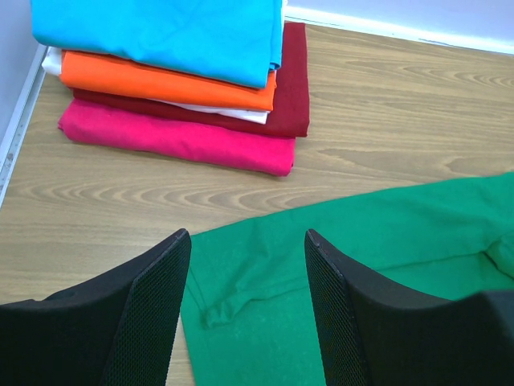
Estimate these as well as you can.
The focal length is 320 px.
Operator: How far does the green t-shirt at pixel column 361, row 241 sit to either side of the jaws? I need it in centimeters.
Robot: Roughly 13.0 cm right.
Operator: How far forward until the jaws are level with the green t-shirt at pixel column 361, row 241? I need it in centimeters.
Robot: Around 11.9 cm to go.
